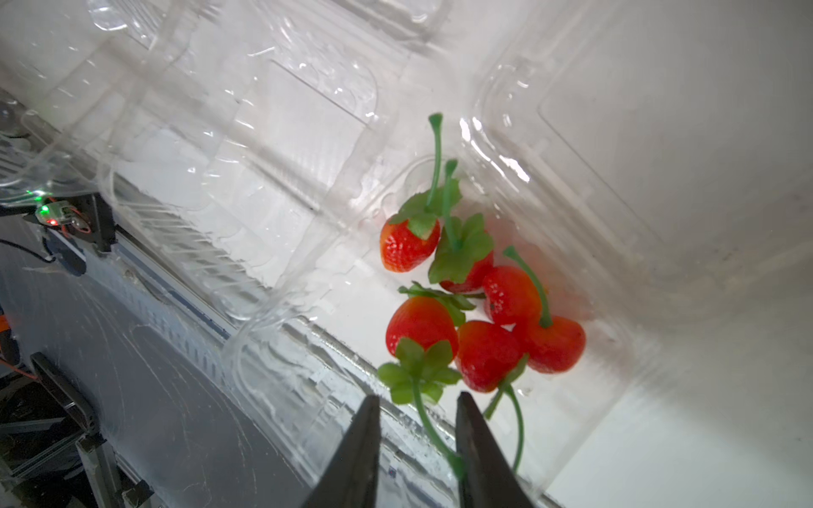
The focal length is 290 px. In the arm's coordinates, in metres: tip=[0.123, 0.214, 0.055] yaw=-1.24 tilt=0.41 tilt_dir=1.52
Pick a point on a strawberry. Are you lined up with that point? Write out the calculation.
Strawberry: at (489, 355)
Going straight down, the gripper lands at: (449, 328)
Gap right in the picture ≈ 0.022 m
Gap up in the picture ≈ 0.012 m (measured parallel to the ground, though from here the point appears below the landing spot)
Picture right, in the arm's axes = (cos(yaw), sin(yaw)) = (cos(-1.24), sin(-1.24)) = (0.325, -0.946)
Picture up, in the arm's axes = (-sin(yaw), cos(yaw)) = (0.946, 0.325)
Move = gap right × picture right + gap up × picture up = 0.022 × (0.325, -0.946) + 0.012 × (0.946, 0.325) = (0.019, -0.017) m
Goal = tip + move = (0.123, 0.214) + (0.019, -0.017) = (0.142, 0.197) m
Distance to move = √(0.019² + (-0.017)²) = 0.025 m
Lined up (within 0.02 m)? 0.025 ≥ 0.02, so no
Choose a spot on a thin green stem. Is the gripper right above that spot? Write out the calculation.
Thin green stem: at (546, 321)
Going straight down, the gripper lands at: (449, 328)
Gap right in the picture ≈ 0.040 m
Gap up in the picture ≈ 0.021 m
Picture right, in the arm's axes = (cos(yaw), sin(yaw)) = (cos(-1.24), sin(-1.24)) = (0.325, -0.946)
Picture up, in the arm's axes = (-sin(yaw), cos(yaw)) = (0.946, 0.325)
Move = gap right × picture right + gap up × picture up = 0.040 × (0.325, -0.946) + 0.021 × (0.946, 0.325) = (0.033, -0.031) m
Goal = tip + move = (0.123, 0.214) + (0.033, -0.031) = (0.156, 0.183) m
Distance to move = √(0.033² + (-0.031)²) = 0.045 m
Lined up (within 0.02 m)? 0.045 ≥ 0.02, so no
